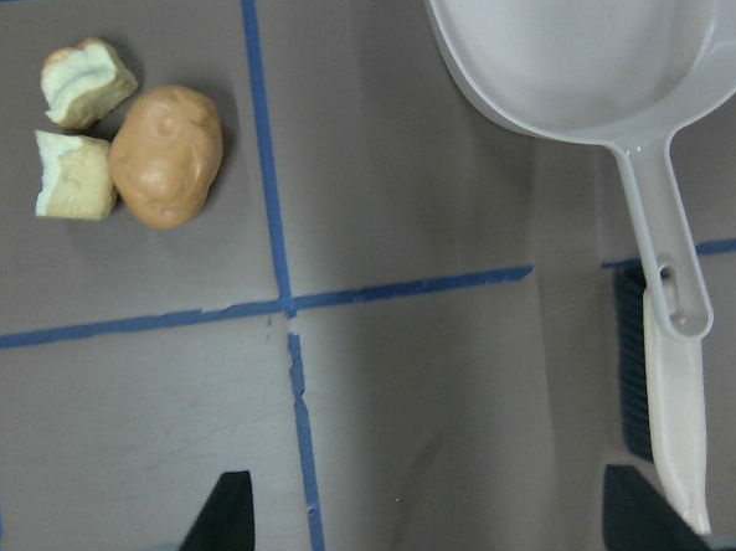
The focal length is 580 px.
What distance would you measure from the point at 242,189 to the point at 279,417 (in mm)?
174

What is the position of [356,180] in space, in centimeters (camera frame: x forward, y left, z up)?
(42.3, 0.8, 7.0)

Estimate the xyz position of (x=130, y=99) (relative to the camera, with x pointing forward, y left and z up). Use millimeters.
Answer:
(415, 169, 126)

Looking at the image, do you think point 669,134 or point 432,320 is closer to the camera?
point 669,134

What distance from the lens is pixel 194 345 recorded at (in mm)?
432

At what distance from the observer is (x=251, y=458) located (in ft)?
1.447

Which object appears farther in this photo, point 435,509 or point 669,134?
point 435,509

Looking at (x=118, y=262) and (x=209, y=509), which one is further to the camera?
(x=118, y=262)

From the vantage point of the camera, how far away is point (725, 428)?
447mm

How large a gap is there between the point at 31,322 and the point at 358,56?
30.8 centimetres

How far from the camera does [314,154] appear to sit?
16.55 inches

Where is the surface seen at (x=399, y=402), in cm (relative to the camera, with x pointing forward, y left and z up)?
(43.9, -2.4, -9.7)

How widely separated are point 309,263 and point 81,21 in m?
0.234

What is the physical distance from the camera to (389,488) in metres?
0.446

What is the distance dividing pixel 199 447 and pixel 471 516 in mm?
217

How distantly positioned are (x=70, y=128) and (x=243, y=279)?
16.2 cm

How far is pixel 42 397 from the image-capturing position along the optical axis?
17.06 inches

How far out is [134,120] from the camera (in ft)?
1.208

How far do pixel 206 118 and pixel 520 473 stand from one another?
348 millimetres

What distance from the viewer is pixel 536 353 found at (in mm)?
438

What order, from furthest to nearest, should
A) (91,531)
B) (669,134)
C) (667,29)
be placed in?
1. (91,531)
2. (667,29)
3. (669,134)

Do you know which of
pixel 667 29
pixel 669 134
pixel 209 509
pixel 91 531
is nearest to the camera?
pixel 209 509

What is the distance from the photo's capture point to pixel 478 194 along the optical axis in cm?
42.5
